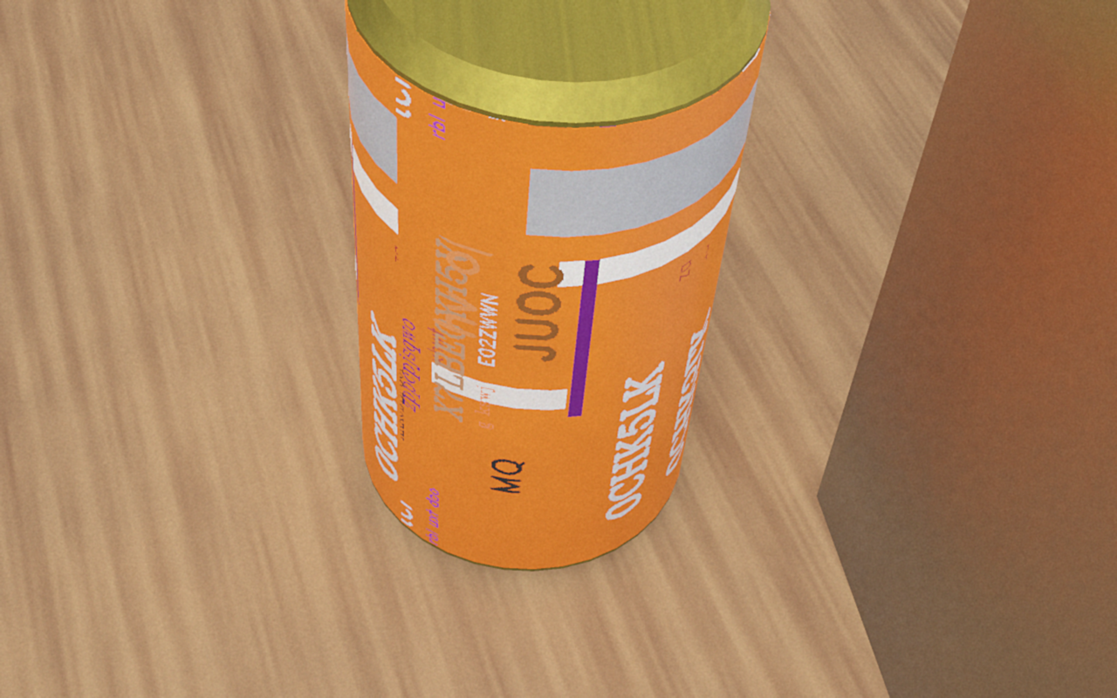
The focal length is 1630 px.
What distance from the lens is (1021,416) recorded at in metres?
0.241

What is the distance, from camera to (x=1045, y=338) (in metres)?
0.231

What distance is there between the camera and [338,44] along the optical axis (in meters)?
0.426

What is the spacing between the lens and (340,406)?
34.6 centimetres

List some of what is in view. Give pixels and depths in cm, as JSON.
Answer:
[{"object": "can", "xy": [539, 257], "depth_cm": 25.2}]

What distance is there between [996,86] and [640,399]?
8.4 centimetres

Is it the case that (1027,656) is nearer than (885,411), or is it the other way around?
(1027,656)

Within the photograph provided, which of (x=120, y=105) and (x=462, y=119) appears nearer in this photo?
(x=462, y=119)

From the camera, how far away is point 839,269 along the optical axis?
383 mm

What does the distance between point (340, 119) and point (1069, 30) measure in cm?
22.7

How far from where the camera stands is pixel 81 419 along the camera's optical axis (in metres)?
0.339

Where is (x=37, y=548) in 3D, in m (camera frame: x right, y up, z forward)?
(-0.101, -0.039, 0.318)

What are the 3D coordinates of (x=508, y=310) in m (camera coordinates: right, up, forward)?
(-0.008, 0.006, 0.261)

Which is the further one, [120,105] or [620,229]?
[120,105]

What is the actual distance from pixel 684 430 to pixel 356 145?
0.092 metres

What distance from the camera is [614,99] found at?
0.762ft

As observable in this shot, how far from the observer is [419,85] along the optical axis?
9.26 inches

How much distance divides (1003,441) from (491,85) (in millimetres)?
94
